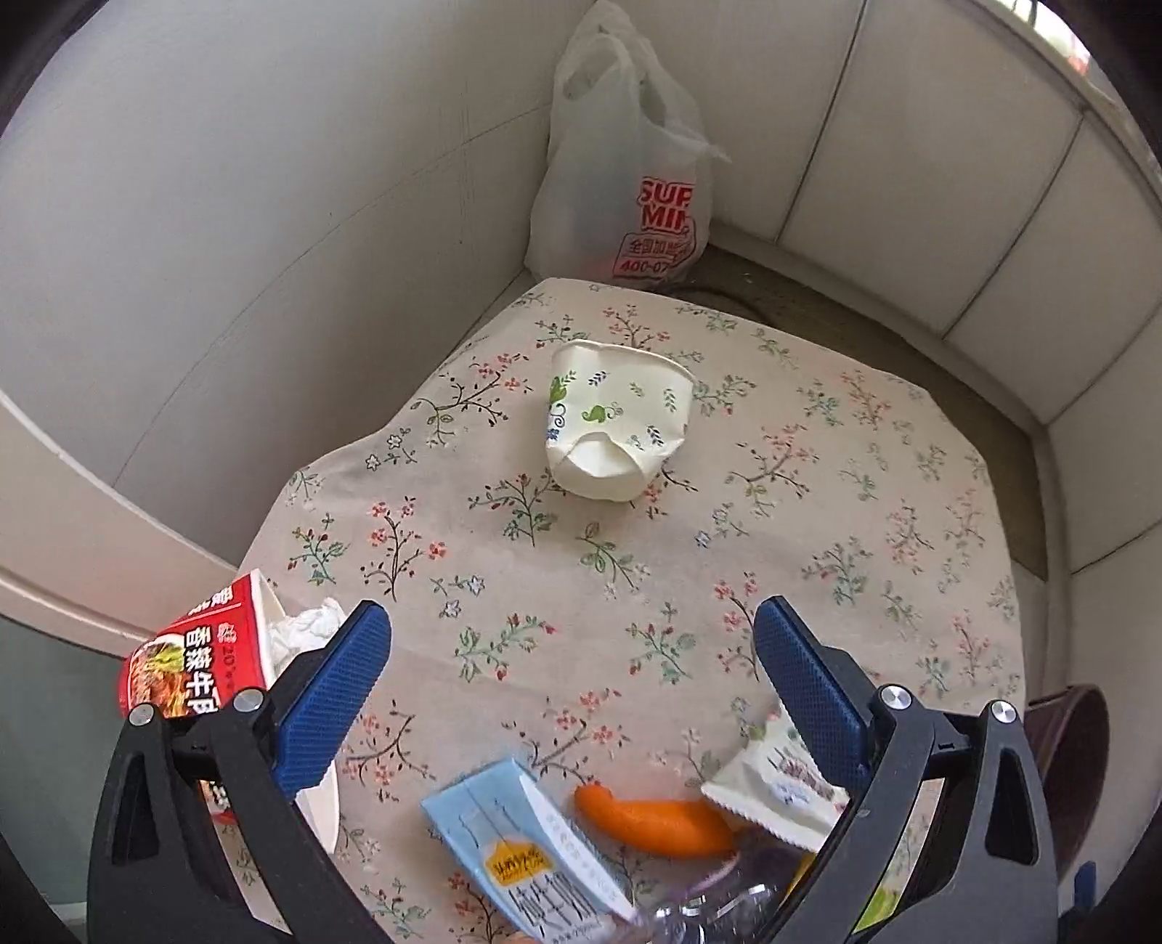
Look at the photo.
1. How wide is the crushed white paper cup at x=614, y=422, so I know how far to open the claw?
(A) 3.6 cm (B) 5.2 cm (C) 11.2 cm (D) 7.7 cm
D
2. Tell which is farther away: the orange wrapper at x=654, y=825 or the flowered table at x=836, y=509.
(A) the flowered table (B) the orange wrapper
A
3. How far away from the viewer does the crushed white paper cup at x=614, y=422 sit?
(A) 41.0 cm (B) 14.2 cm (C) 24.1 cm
C
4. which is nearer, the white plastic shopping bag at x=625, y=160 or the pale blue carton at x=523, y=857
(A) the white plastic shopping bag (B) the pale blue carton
B
